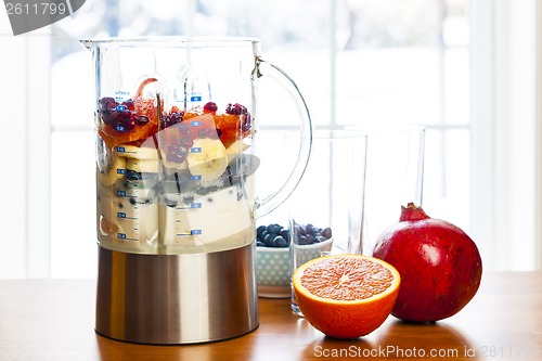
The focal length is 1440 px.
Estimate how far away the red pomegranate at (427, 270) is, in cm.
118.5
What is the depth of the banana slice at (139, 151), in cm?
114.0
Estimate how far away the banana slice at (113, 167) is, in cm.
115.8
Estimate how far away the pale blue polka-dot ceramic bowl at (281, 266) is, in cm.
130.3
